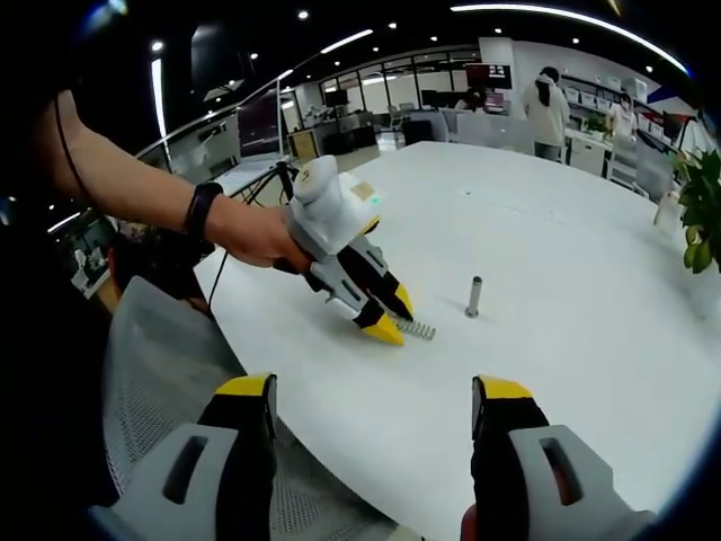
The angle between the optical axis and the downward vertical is 51 degrees.
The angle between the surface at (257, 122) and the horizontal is 77 degrees.
